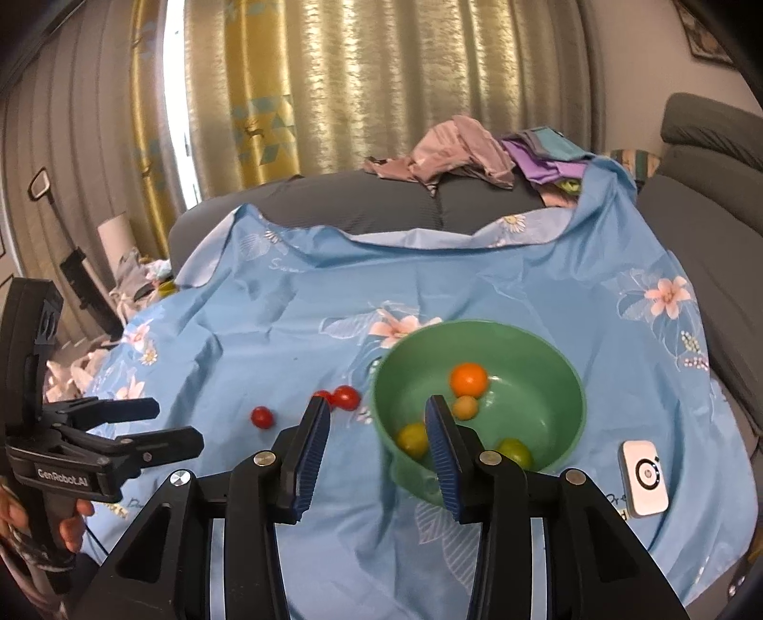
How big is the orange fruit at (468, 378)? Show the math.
Physical span ≈ 3.8 cm
Opposite edges: (468, 395), (470, 362)
Span in pixels = √((470 - 468)² + (395 - 362)²) = 33 px
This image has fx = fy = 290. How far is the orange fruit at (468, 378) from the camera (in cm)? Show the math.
Distance = focal length × physical span / span in pixels = 290 × 3.8 / 33 = 33.4 cm
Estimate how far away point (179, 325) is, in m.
0.507
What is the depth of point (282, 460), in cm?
7.8
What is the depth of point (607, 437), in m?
0.251
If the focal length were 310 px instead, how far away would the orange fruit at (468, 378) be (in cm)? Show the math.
Distance = focal length × physical span / span in pixels = 310 × 3.8 / 33 = 35.7 cm
